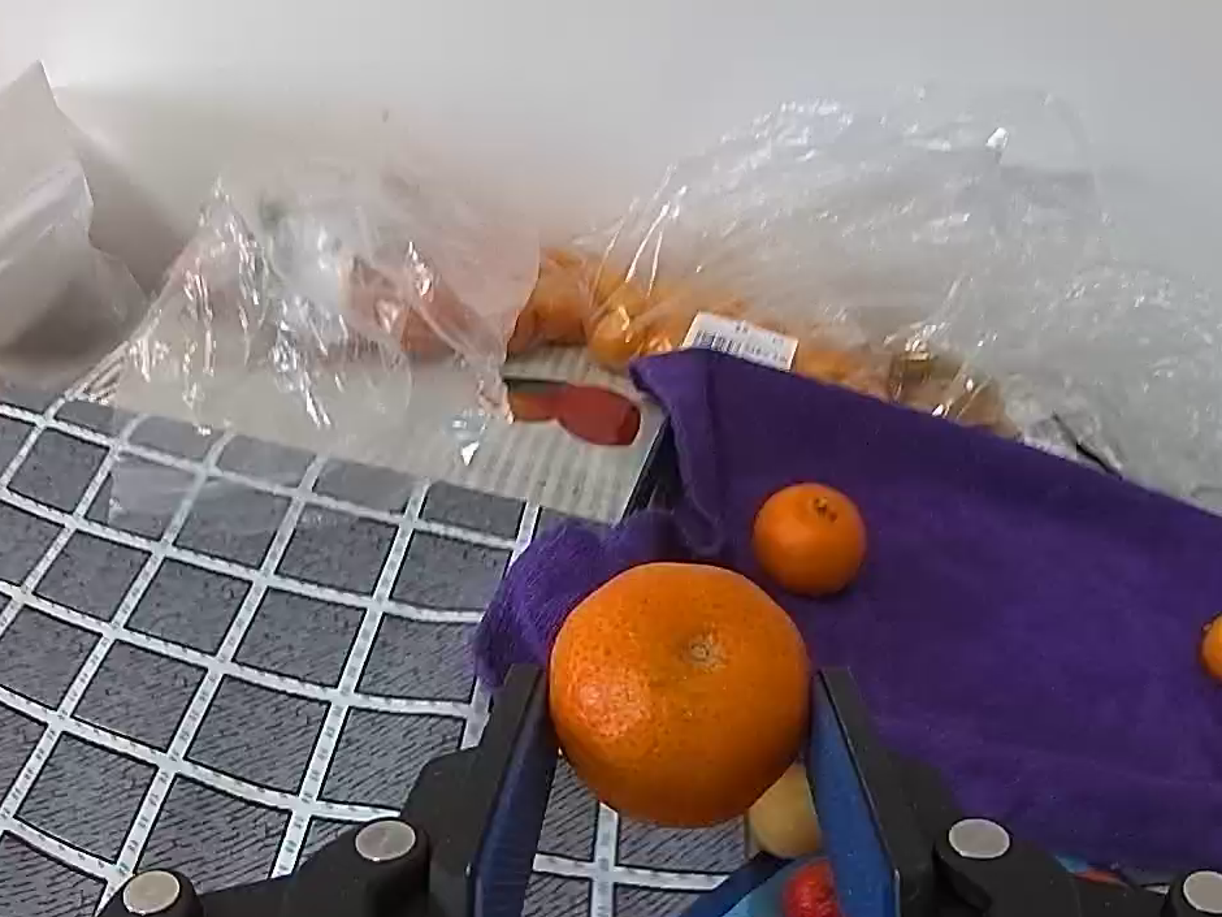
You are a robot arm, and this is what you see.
<question>If only the left half of the picture were kept, would the small orange at 810,528 be cropped out?</question>
<answer>yes</answer>
<question>Which side, right or left, should the arm veer to avoid clipping the purple towel at 1019,623?</question>
<answer>left</answer>
